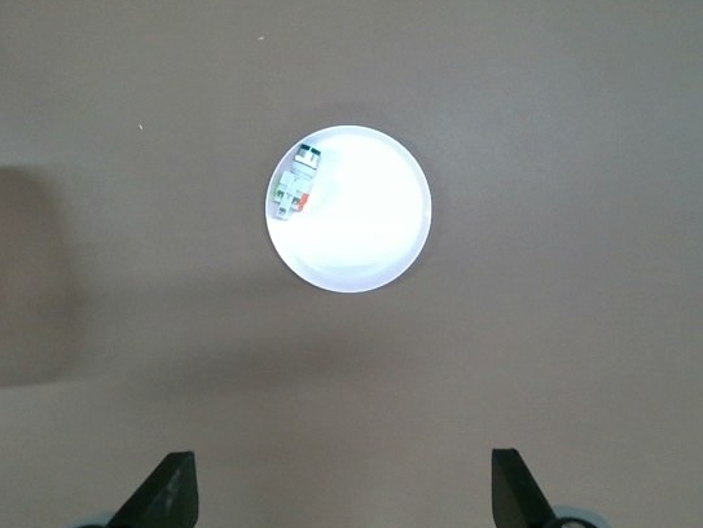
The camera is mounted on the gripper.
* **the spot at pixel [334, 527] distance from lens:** 62.0cm
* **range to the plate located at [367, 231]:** 57.7cm
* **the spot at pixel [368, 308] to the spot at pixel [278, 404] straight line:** 16.0cm
